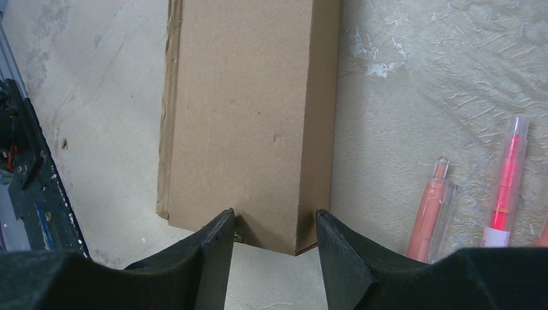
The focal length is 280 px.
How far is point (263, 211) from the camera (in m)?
0.145
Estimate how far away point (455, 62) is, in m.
0.149
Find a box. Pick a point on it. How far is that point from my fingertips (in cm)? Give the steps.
Where the fingertips would meet: at (275, 208), depth ≈ 14.8 cm
Box: at (250, 88), depth ≈ 15.3 cm
Ahead = object depth - fingertip depth = 15.3 - 14.8 = 0.5 cm
Right of the fingertips ≈ -1.4 cm
Down from the fingertips ≈ -6.4 cm
Straight-line distance = sqrt(ahead^2 + right^2 + down^2) = sqrt(0.5^2 + (-1.4)^2 + (-6.4)^2) = 6.6 cm
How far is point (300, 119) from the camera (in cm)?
13.8
